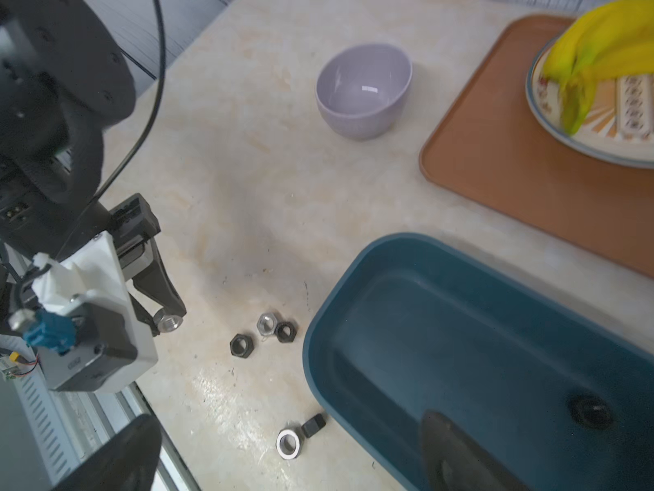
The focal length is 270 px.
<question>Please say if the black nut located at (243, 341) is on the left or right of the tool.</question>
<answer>For the black nut located at (243, 341), it's left.</answer>
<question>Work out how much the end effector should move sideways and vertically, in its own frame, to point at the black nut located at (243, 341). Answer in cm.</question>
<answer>The sideways and vertical offset from the gripper's axis to the black nut located at (243, 341) is 5.8 centimetres to the left and 13.4 centimetres down.</answer>
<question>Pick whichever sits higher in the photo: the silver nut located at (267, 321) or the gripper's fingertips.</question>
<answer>The silver nut located at (267, 321) is higher in the photo.</answer>
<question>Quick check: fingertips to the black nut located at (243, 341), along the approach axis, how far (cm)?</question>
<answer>About 18.6 centimetres along the axis.</answer>
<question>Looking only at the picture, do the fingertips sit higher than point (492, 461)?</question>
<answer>Yes.</answer>
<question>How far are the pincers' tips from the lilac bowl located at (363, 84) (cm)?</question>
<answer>Close to 40.1 centimetres.</answer>
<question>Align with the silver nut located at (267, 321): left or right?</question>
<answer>Left, that's it.</answer>
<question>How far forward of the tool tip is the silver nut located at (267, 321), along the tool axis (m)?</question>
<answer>The silver nut located at (267, 321): 0.197 metres.</answer>
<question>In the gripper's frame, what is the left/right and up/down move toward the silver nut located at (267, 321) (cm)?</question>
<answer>Go 3.0 centimetres to the left and 11.5 centimetres down.</answer>
